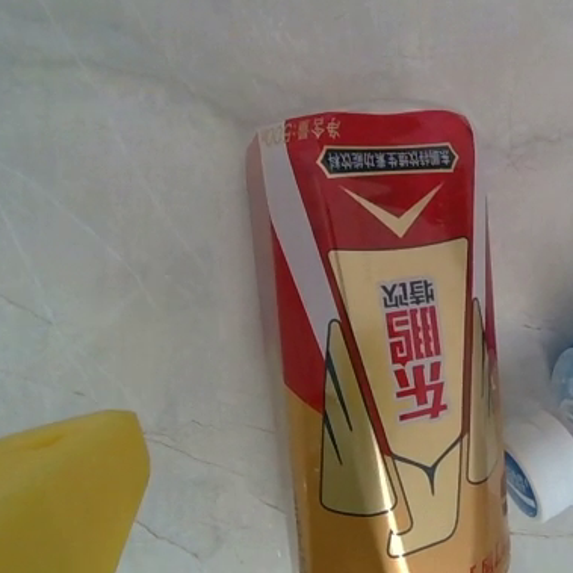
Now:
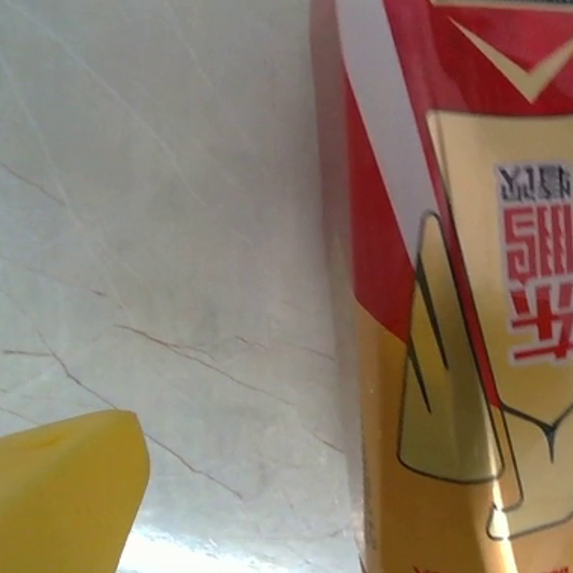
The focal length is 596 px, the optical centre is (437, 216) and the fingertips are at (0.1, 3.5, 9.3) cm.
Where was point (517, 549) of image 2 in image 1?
[411, 563]
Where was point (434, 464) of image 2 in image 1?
[346, 504]
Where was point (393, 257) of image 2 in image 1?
[310, 353]
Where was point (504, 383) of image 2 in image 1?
[393, 438]
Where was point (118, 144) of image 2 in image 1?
[95, 272]
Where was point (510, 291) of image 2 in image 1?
[394, 371]
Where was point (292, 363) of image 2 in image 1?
[239, 439]
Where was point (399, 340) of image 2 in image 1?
[317, 412]
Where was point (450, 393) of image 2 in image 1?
[355, 449]
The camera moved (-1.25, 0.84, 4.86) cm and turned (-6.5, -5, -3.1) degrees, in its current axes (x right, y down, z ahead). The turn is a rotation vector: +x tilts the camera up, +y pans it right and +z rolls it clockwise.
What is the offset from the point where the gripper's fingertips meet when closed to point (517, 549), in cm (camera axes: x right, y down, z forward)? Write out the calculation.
Same point in image 1: (411, 563)
Lens distortion: small
With the camera's turn undone = (411, 563) rotated by (6.5, 5, 3.1) degrees = (447, 477)
Parallax in y = 477 - 549 = -72 px
Pixels from centre = 477 - 216 = 261 px
Depth = (focal length * move down - pixels from centre * move ahead) / parallax = (596 * 0.84 - 261 * 4.86) / (-72) = (500.64 - 1268.46) / (-72) = -767.82 / (-72) = 10.7 cm
Right of the camera = (x - centre x) * depth / focal length = (517 - 437) * 10.7 / 596 = 1.4 cm
Down from the camera = (y - centre y) * depth / focal length = (549 - 216) * 10.7 / 596 = 6.0 cm
Offset = (right, down, depth) - fingertips = (1.4, 6.0, 10.7) - (0.1, 3.5, 9.3) = (1.3, 2.5, 1.4) cm
If I closed now, would that point be between the fingertips? no
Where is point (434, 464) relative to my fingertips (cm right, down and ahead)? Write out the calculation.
Same point in image 1: (346, 504)
Lens distortion: small
With the camera's turn undone = (346, 504) rotated by (6.5, 5, 3.1) degrees = (389, 419)
Parallax in x = 389 - 434 = -45 px
Pixels from centre = 389 - 437 = -48 px
Depth = (focal length * move right - pixels from centre * move ahead) / parallax = (596 * (-1.25) - (-48) * 4.86) / (-45) = (-745 - (-233.28)) / (-45) = -511.72 / (-45) = 11.4 cm
Right of the camera = (x - centre x) * depth / focal length = (434 - 437) * 11.4 / 596 = -0.1 cm
Down from the camera = (y - centre y) * depth / focal length = (464 - 216) * 11.4 / 596 = 4.7 cm
Offset = (right, down, depth) - fingertips = (-0.1, 4.7, 11.4) - (0.1, 3.5, 9.3) = (-0.2, 1.2, 2.1) cm
If I closed now, would that point be between the fingertips? no
